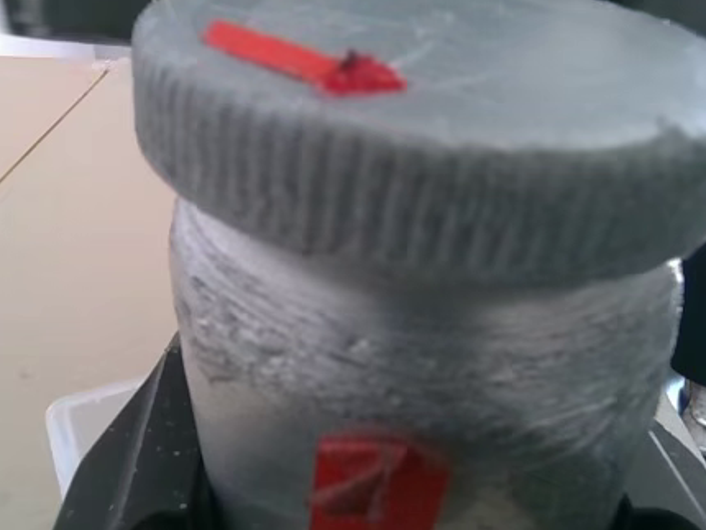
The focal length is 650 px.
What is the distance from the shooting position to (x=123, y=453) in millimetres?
63

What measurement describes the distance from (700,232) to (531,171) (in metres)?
0.020

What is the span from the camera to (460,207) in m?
0.050

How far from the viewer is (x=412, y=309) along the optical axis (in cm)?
5.6

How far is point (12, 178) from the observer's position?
16.93 inches

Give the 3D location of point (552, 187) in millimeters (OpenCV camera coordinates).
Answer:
(15, -6, 50)

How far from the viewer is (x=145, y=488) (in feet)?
0.193

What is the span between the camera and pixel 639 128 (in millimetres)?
52

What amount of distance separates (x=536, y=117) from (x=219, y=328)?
3.1 cm

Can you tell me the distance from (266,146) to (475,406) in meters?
0.028

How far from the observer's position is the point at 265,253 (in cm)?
5.6

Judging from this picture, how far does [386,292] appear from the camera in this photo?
5.5cm

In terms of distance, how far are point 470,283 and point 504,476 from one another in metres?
0.018

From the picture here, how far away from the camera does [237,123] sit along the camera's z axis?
0.052 meters

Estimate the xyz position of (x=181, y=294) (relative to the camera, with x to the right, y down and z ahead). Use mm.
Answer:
(-16, 3, 58)

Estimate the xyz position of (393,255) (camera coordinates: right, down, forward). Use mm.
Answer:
(3, -1, 52)
